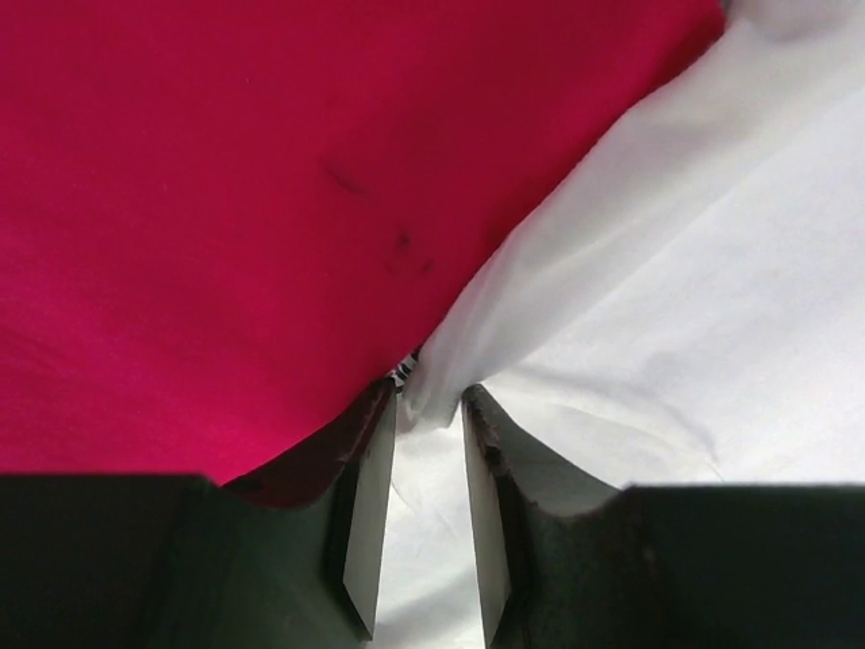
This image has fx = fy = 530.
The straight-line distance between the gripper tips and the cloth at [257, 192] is seventy-two millimetres.
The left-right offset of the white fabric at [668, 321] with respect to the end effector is seventy-two millimetres right.
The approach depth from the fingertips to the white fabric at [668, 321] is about twenty-two millimetres.
